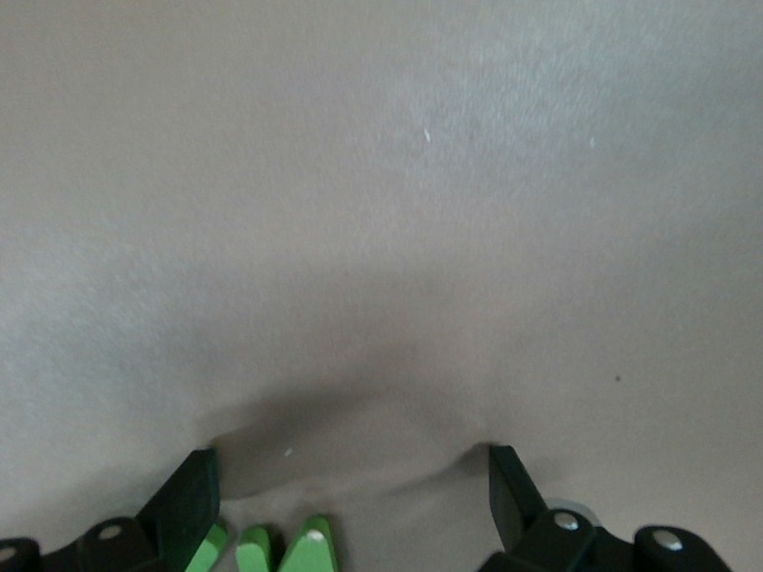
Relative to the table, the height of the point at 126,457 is 0.0 cm.
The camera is 14.0 cm above the table.
